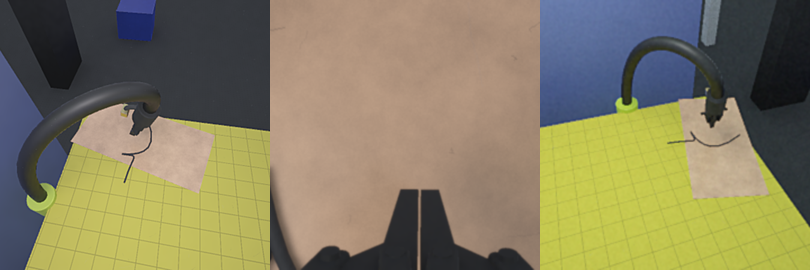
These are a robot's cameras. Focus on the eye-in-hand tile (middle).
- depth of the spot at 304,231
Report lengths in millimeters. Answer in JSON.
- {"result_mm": 171}
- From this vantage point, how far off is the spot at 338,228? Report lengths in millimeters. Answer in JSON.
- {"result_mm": 173}
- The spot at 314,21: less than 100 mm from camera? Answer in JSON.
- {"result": false}
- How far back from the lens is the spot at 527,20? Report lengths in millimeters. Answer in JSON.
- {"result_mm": 194}
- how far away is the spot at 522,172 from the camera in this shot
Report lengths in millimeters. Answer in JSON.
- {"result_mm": 184}
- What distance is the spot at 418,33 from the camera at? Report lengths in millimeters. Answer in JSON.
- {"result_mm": 188}
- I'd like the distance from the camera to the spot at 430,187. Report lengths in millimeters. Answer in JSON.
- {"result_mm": 179}
